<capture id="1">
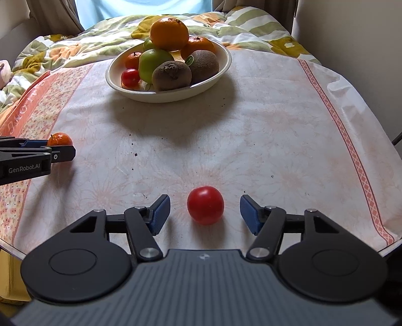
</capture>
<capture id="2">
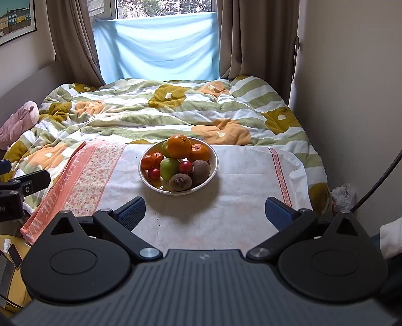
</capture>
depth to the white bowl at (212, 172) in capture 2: 445 mm
